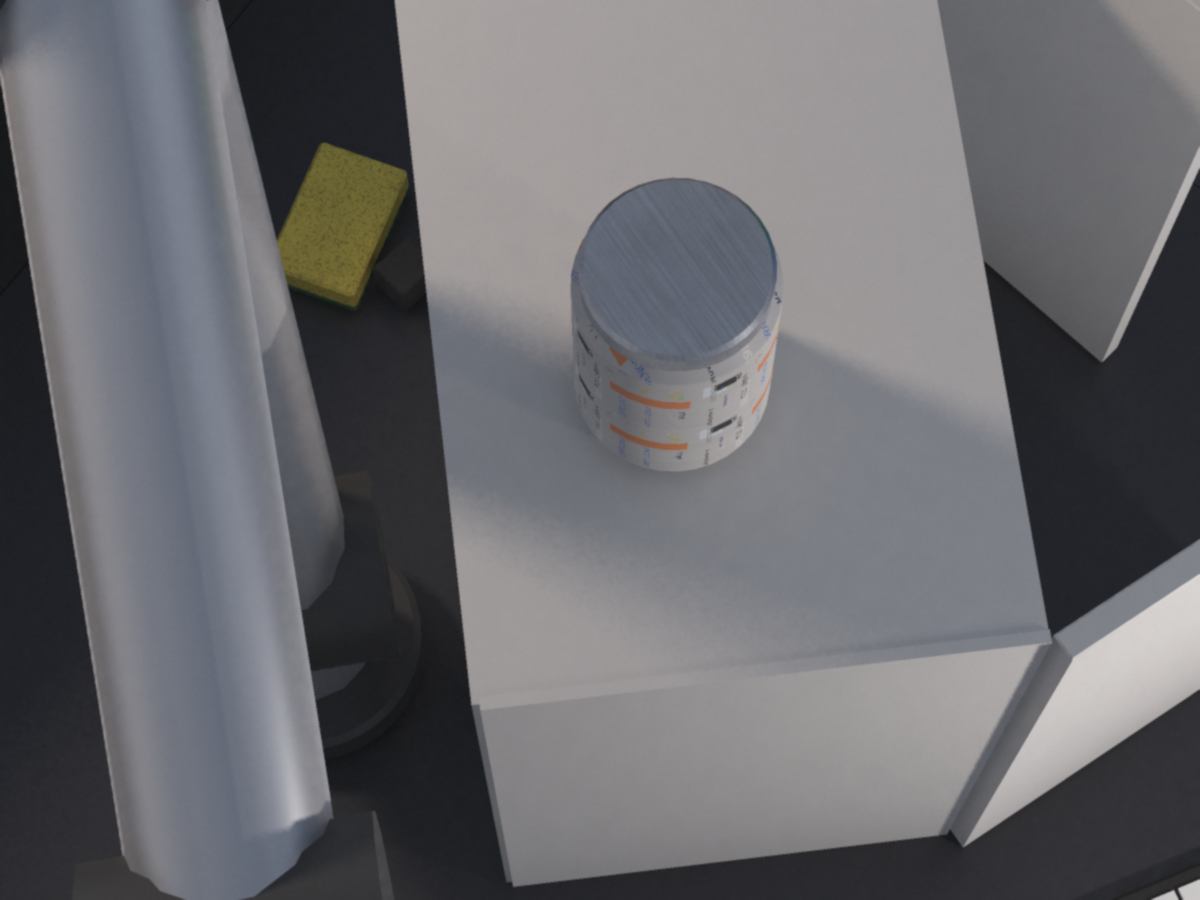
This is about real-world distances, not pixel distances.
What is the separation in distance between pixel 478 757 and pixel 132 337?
0.69m

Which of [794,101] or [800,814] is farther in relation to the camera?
[800,814]

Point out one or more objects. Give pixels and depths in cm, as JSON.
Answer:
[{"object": "sponge", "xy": [340, 225], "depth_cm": 177.0}]

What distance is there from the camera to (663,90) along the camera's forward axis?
53.44 inches

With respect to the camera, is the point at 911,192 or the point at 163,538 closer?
the point at 163,538

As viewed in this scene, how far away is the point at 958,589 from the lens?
4.193ft

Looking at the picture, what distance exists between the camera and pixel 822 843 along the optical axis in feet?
5.42

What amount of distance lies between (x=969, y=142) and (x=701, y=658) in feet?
1.69

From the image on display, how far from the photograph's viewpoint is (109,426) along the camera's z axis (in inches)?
41.24

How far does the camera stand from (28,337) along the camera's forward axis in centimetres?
177.5

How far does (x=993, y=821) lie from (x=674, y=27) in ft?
1.74

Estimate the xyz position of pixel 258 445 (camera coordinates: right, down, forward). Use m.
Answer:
(-0.126, -0.002, 1.067)

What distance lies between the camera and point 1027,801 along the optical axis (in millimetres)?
1662

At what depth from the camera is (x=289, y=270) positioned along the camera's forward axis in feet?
5.78

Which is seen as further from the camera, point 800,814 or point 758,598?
point 800,814

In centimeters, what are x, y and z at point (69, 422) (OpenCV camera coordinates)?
(-19.4, -1.0, 105.9)

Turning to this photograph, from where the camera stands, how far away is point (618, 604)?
1.28 metres

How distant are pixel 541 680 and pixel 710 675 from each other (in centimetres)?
7.4
